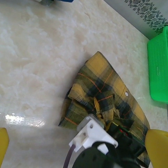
In the real scene, the point at [125, 111] and the plaid shirt near [106, 88] are separated by 10 centimeters, point to point.
In this photo, of the point at [91, 87] and the point at [125, 111], the one closer to the camera is the point at [91, 87].
Looking through the camera, the plaid shirt near [106, 88] is about 38 centimeters away.
The camera is separated from the point at [125, 34] by 60 centimeters.
Looking through the camera, the point at [53, 117] is about 32 centimeters away.
The point at [87, 18] is more remote from the camera than the point at [59, 50] by 9 centimeters.
Going straight from the point at [91, 87] to the point at [125, 34] covers 37 centimeters.
As the crow flies, the point at [59, 50] to the point at [53, 117] is 17 centimeters.
